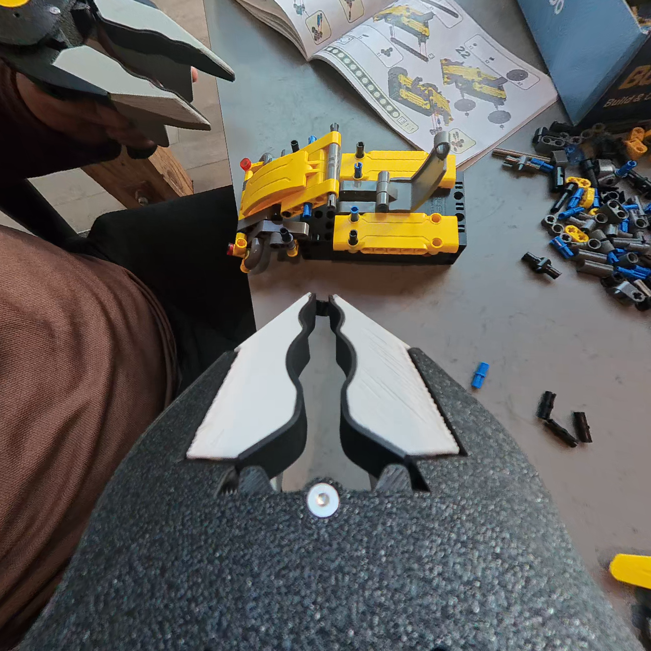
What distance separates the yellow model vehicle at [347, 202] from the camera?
171 millimeters
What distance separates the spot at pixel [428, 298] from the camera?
184 millimeters
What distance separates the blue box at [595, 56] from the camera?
184 millimeters
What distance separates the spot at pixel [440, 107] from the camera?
224 millimeters
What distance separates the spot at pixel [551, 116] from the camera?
215 millimeters
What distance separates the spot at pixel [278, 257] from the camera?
203 millimeters
